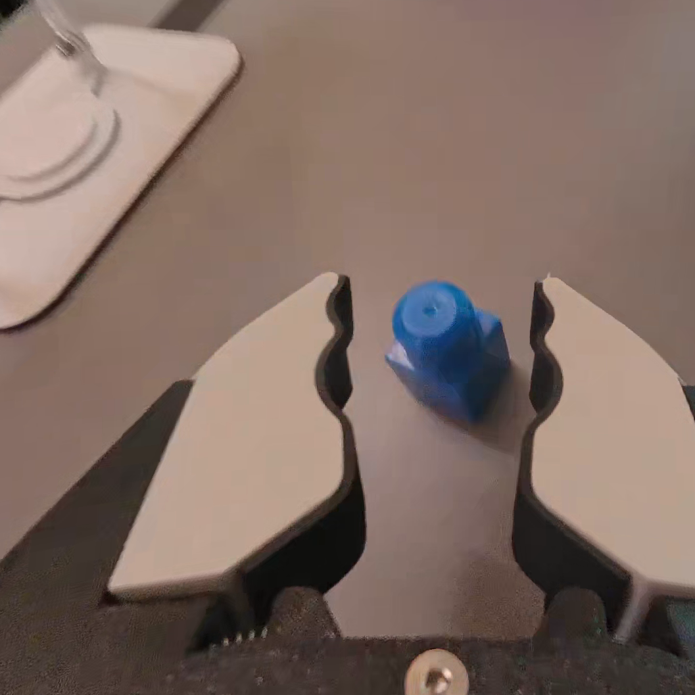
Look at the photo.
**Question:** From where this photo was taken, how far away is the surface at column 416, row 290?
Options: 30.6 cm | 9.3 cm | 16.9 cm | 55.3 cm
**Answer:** 16.9 cm

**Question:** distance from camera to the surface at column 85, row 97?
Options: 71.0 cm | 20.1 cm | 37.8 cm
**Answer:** 37.8 cm

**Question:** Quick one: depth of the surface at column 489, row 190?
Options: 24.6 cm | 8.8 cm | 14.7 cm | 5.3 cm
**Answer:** 24.6 cm

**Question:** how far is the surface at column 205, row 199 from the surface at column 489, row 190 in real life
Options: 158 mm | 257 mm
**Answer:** 158 mm

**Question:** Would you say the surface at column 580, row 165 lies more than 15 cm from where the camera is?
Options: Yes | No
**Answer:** Yes

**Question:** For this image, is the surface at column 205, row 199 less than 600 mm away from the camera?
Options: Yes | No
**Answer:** Yes

